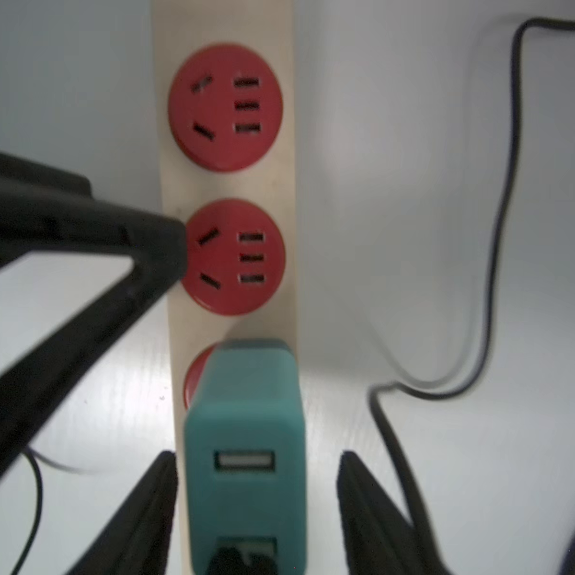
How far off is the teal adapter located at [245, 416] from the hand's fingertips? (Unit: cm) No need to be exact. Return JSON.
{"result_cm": 4}
